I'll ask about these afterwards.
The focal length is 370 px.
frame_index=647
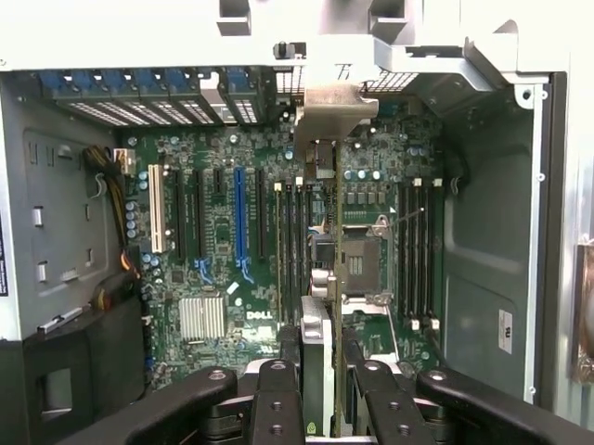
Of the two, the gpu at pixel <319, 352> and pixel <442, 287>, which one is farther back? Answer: Pixel <442, 287>.
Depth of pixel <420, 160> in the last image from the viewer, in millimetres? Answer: 371 millimetres.
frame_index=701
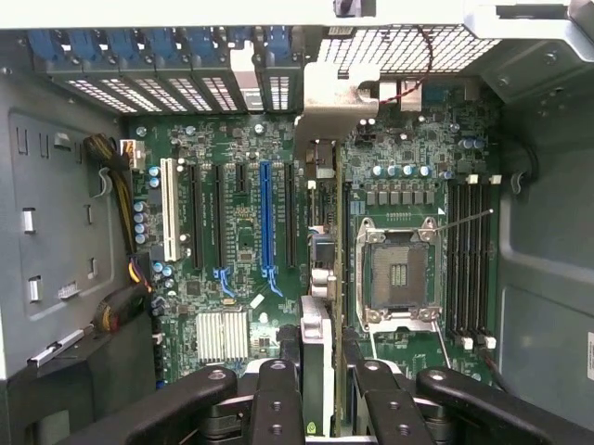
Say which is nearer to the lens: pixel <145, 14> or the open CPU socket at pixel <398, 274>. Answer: Pixel <145, 14>.
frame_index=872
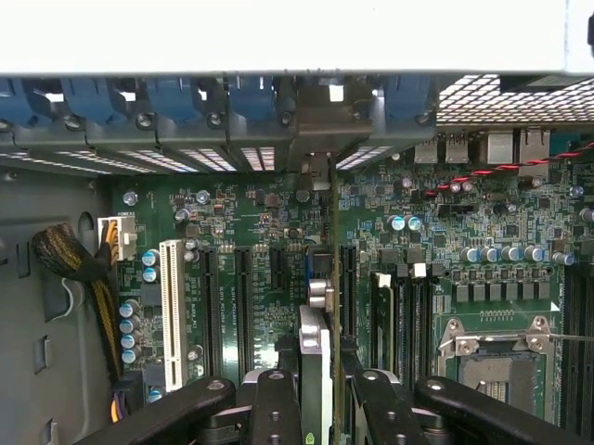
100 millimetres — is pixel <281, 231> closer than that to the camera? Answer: No.
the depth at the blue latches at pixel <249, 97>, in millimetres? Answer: 95 millimetres.
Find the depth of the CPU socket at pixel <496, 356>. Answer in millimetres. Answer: 227 millimetres.
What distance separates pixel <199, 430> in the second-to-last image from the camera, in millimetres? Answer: 93 millimetres.
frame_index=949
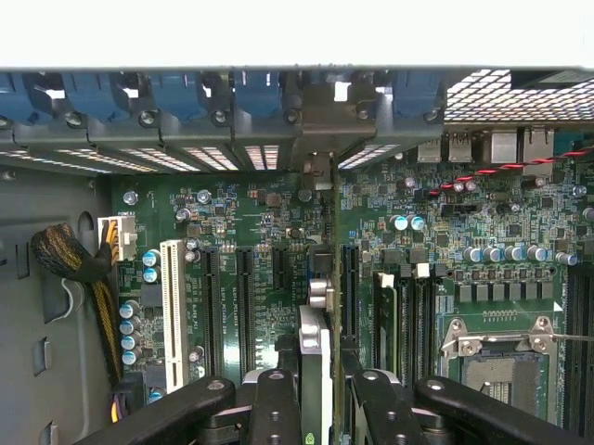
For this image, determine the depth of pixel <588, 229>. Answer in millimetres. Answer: 227 millimetres.
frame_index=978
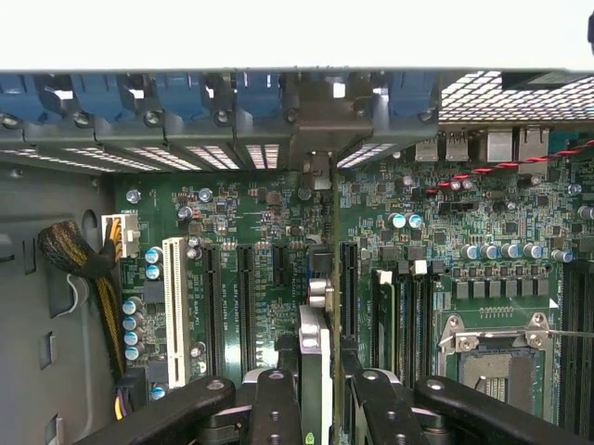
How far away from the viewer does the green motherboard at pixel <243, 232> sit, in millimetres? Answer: 219 millimetres.
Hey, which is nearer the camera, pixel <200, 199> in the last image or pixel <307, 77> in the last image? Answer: Pixel <307, 77> in the last image.
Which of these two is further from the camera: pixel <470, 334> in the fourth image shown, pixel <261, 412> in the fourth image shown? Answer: Pixel <470, 334> in the fourth image shown.
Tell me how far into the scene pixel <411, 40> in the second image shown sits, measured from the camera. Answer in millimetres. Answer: 216 millimetres.
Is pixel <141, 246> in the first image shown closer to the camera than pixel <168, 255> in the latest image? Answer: No.
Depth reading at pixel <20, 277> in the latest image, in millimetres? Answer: 143 millimetres.
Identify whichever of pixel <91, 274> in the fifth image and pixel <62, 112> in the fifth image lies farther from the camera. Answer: Pixel <91, 274> in the fifth image.
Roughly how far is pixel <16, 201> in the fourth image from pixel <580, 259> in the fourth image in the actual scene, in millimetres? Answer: 302 millimetres.
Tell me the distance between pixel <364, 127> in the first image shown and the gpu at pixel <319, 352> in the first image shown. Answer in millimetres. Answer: 289 millimetres.
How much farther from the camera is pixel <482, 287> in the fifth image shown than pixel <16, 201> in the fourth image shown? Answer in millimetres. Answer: 83 millimetres.
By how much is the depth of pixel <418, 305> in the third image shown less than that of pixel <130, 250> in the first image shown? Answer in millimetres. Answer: 130 millimetres.
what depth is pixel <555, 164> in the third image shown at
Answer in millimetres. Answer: 225 millimetres.
